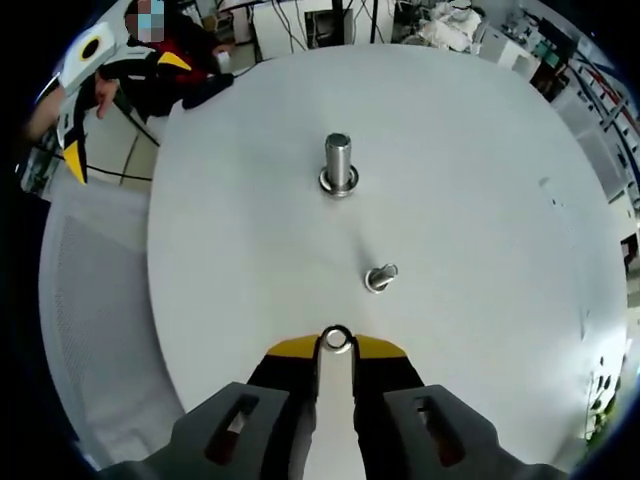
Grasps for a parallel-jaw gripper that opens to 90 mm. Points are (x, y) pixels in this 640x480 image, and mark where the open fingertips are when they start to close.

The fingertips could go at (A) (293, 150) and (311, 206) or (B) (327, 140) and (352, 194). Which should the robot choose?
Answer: B

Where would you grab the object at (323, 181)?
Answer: [[314, 166], [363, 166]]

